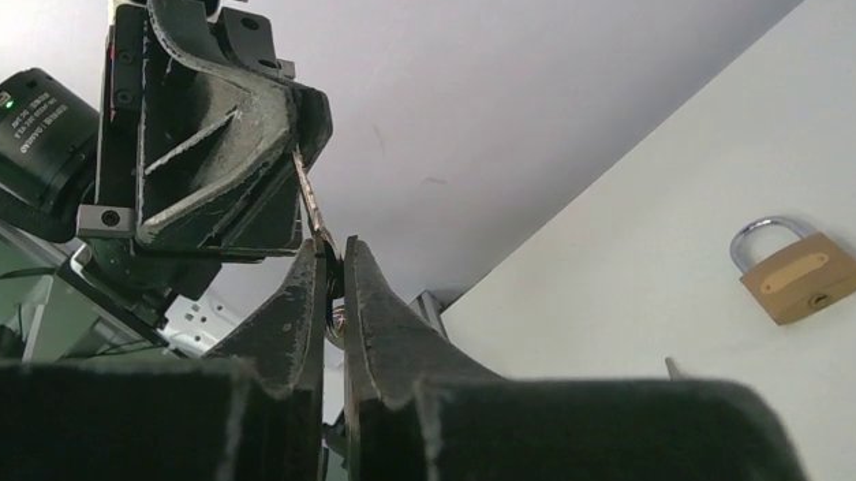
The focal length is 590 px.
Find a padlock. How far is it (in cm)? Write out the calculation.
Pixel: (810, 273)
Edge pixels: (756, 297), (827, 237)
Span in pixels = √((827 − 756)² + (297 − 237)²) = 93 px
Actual span ≈ 6.7 cm
Depth = focal length × actual span ÷ span in pixels = 590 × 6.7 ÷ 93 = 42.5 cm
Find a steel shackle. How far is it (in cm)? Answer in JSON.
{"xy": [795, 226], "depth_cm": 47.2}
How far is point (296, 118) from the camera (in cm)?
14.4
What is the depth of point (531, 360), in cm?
60.3
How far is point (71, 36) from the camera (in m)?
0.692
